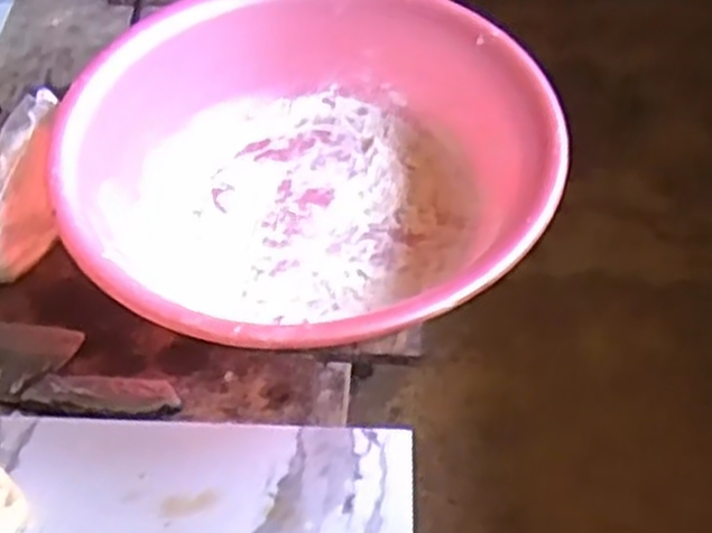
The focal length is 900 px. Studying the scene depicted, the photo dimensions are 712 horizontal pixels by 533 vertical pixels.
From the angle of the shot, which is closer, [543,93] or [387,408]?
[543,93]

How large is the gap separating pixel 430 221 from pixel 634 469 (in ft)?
3.185

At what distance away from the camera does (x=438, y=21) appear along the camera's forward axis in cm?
85.7

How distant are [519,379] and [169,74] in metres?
1.020

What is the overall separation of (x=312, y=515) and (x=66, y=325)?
0.899 feet

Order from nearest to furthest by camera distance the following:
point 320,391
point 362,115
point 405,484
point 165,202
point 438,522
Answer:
point 405,484, point 320,391, point 165,202, point 362,115, point 438,522

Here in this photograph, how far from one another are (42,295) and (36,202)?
8.2 cm

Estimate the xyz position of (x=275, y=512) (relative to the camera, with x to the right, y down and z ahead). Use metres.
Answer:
(-0.058, 0.178, 0.649)

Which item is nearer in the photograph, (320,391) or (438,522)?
(320,391)

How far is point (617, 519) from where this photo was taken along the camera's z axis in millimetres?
1545

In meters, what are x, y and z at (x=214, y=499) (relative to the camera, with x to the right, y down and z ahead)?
(-0.104, 0.171, 0.657)

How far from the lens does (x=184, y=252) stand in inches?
31.35

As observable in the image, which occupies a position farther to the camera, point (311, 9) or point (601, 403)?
point (601, 403)

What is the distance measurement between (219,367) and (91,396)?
4.14 inches

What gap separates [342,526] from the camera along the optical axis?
643 millimetres

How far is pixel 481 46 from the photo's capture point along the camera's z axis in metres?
0.839

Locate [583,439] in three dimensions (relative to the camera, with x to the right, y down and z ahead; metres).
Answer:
(0.410, 0.313, 1.646)

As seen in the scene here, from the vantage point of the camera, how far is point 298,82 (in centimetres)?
92.5

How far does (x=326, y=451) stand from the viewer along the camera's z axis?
0.680 meters

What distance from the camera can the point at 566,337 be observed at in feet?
5.698

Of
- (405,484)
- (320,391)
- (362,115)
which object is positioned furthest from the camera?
(362,115)

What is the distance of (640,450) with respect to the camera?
1.644 metres

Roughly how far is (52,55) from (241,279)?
15.55 inches
